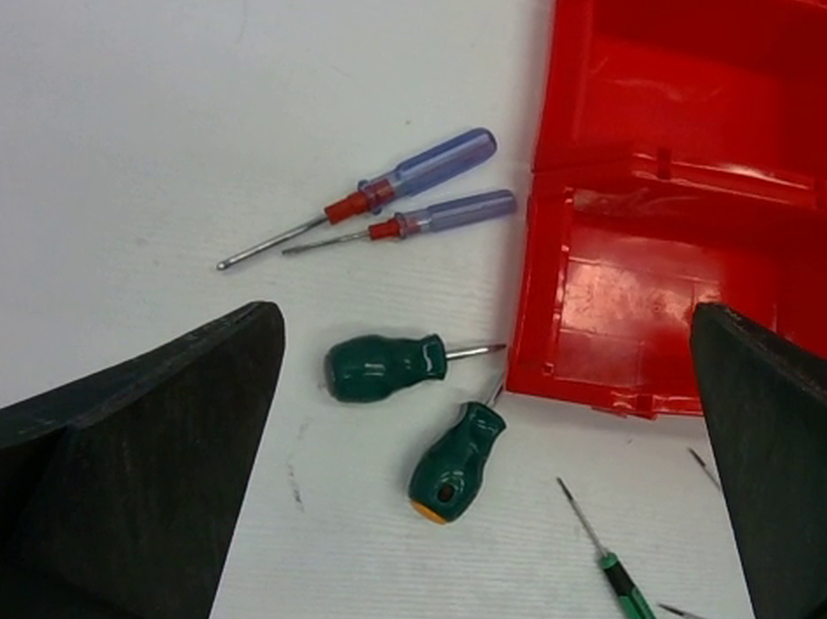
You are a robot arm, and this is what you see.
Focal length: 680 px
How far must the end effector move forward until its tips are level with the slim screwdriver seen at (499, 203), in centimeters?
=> 17.7cm in the pointing direction.
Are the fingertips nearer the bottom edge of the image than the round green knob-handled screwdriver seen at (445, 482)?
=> No.
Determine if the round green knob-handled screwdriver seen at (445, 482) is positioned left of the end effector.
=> Yes.
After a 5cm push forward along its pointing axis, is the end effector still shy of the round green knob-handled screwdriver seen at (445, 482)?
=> No.
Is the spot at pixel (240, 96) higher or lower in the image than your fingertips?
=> The spot at pixel (240, 96) is higher in the image.
